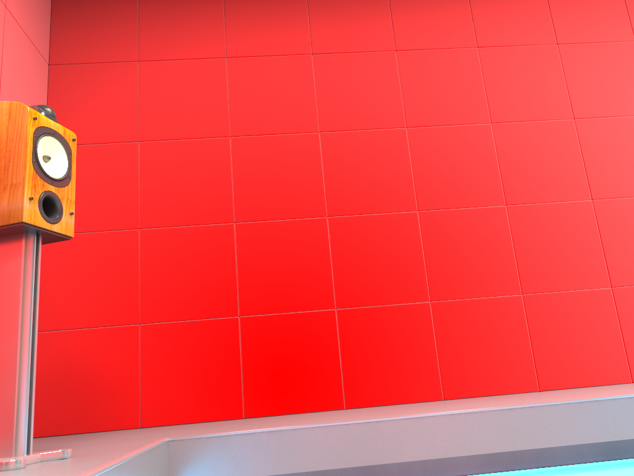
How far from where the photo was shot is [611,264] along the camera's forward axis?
300cm

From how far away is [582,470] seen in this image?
202 centimetres

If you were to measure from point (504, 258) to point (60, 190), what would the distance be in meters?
2.23

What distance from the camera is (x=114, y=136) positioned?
3.02 m

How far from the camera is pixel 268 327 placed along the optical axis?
2.80 meters

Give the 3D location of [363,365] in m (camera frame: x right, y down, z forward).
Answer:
(0.24, 0.65, 2.78)

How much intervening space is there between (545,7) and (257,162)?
80.8 inches

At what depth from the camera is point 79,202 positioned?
2914 mm

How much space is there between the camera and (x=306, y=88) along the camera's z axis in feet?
10.4

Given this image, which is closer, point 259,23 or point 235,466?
point 235,466

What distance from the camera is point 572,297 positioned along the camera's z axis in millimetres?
2940

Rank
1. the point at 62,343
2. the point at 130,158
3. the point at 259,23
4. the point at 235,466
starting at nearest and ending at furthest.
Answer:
the point at 235,466
the point at 62,343
the point at 130,158
the point at 259,23

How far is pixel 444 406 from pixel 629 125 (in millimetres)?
2093

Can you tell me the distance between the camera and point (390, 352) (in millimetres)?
2807

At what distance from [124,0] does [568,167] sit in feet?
9.07

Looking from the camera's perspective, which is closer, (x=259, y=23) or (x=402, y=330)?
(x=402, y=330)

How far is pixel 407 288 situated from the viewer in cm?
290

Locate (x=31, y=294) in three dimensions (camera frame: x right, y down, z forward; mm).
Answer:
(-814, 162, 1567)

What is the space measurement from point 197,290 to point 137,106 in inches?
43.6

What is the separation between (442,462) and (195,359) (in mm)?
1284

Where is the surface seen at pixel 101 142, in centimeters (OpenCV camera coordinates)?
(-118, -52, 301)

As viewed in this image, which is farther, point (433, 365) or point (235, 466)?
point (433, 365)

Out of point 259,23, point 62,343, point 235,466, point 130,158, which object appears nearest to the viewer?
point 235,466
